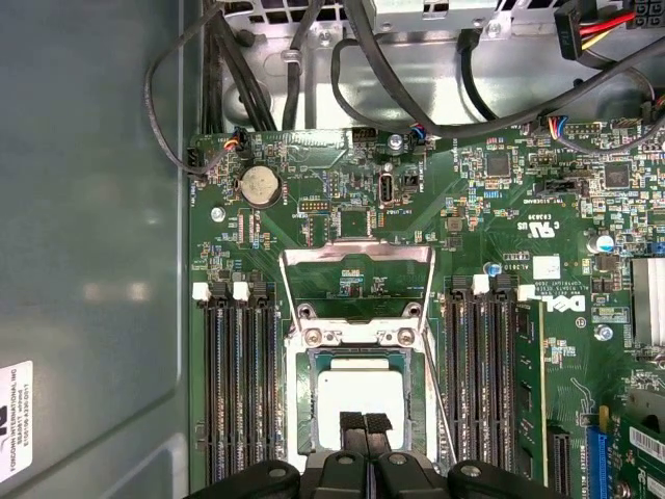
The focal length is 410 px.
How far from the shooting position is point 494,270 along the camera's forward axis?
0.199 metres

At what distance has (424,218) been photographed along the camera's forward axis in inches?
8.31

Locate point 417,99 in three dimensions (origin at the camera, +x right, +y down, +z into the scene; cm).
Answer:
(4.7, -8.7, 22.7)

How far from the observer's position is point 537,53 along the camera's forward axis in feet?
0.734

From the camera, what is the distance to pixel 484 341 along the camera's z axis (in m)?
0.204

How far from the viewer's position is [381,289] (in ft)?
0.693

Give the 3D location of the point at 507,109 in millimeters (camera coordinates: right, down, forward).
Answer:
(96, -79, 223)

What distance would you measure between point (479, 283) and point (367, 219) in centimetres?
6.4

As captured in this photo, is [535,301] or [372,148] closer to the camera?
[535,301]

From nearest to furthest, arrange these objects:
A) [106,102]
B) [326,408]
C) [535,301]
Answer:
1. [106,102]
2. [535,301]
3. [326,408]

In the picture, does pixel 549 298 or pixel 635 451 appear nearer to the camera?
pixel 635 451

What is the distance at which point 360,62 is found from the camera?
0.760 feet

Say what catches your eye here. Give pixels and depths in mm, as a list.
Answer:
- cpu cover (358, 255): 211 mm

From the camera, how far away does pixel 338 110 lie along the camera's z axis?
232 mm

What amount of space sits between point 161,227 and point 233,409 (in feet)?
0.324

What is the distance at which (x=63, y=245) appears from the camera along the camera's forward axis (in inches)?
5.20

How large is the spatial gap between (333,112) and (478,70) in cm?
8.3

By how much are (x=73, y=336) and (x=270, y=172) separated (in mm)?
117
